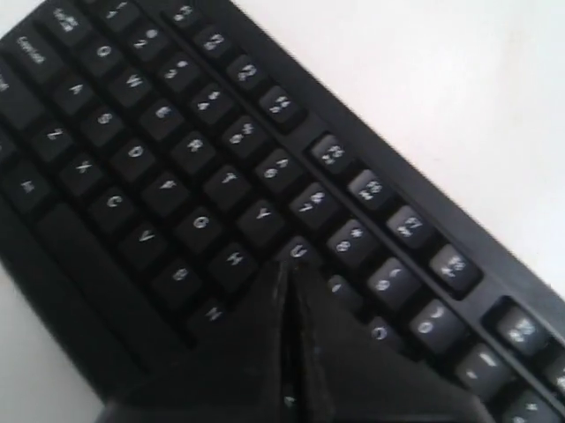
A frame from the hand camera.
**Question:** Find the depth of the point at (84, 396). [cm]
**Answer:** 17.2

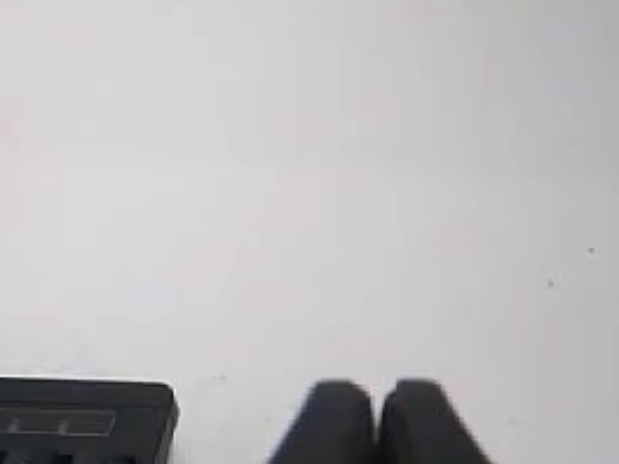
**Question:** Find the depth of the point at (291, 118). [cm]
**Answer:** 54.0

